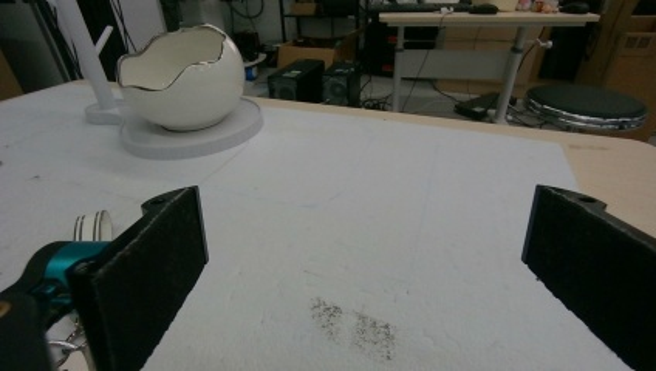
would the egg-shaped white bowl at x=181, y=78 be more than 20 centimetres across
nope

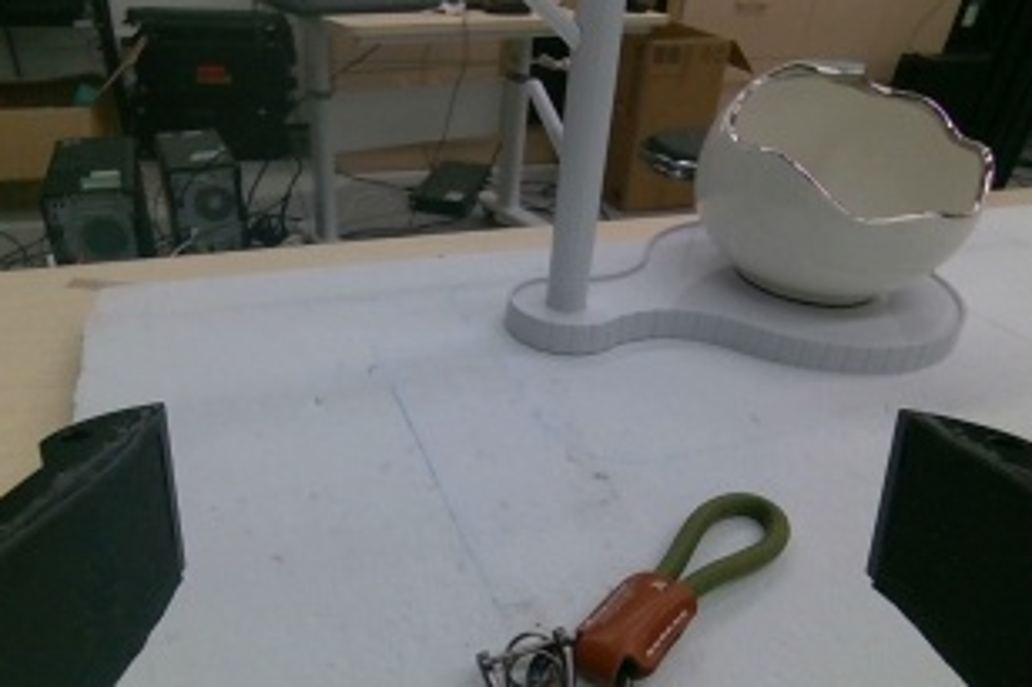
would the bowl at x=846, y=175 be more than 20 centimetres across
nope

